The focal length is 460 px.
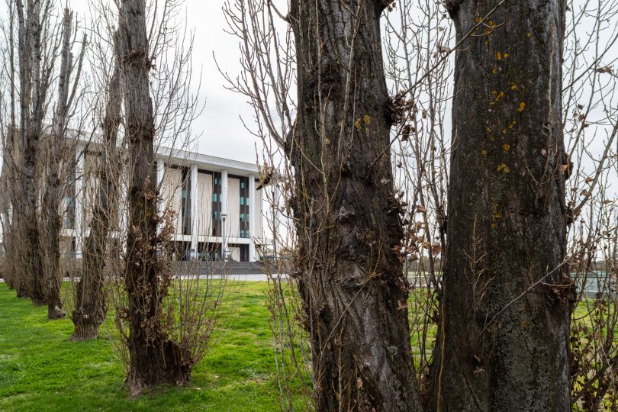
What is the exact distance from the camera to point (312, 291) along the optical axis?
258 centimetres

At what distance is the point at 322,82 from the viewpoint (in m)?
2.70

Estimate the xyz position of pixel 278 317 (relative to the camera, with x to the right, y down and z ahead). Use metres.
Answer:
(-0.22, 0.79, 3.24)

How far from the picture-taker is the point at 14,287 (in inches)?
844

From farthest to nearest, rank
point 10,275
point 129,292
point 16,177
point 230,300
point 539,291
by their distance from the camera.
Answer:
point 10,275
point 16,177
point 230,300
point 129,292
point 539,291

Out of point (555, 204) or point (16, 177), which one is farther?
point (16, 177)

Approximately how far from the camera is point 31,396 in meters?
6.28

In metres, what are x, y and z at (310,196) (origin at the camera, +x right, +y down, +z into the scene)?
(0.01, -0.06, 2.70)

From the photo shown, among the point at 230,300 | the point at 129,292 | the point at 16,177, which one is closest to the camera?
the point at 129,292

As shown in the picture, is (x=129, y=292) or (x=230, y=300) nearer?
(x=129, y=292)

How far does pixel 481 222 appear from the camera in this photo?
264cm

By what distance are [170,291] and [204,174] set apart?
50950 millimetres

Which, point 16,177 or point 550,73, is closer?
point 550,73

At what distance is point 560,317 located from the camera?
252 centimetres

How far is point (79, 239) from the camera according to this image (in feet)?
35.0

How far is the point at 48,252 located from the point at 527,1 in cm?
1352

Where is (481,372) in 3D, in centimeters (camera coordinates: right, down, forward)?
(97, 94, 256)

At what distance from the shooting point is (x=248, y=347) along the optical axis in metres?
8.41

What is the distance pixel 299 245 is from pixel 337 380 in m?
0.79

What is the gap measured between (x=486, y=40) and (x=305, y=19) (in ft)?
3.62

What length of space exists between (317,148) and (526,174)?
3.91 ft

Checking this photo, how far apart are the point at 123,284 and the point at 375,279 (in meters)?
4.58

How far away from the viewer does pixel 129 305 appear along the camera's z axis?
603 centimetres
